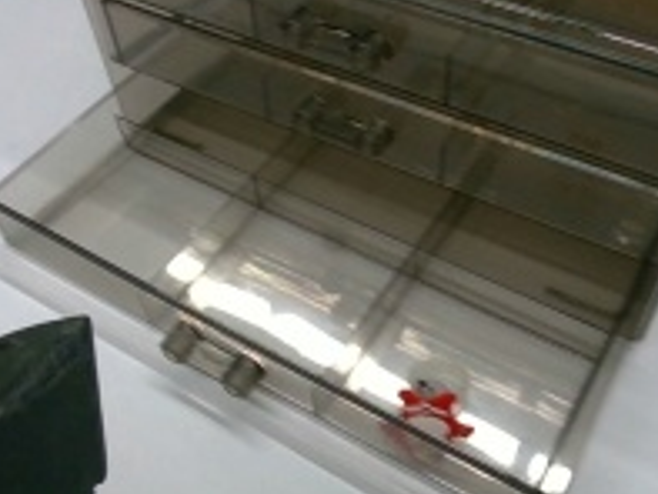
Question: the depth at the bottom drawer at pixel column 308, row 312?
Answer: 26.3 cm.

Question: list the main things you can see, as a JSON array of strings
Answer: ["clear plastic drawer unit", "small red object", "dark gripper finger", "white surface"]

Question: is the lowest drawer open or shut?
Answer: pulled open

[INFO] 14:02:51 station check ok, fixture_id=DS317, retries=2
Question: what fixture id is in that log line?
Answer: The fixture id is DS317.

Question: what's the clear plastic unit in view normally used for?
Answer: storing small items

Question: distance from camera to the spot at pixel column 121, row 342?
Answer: 26.0 cm.

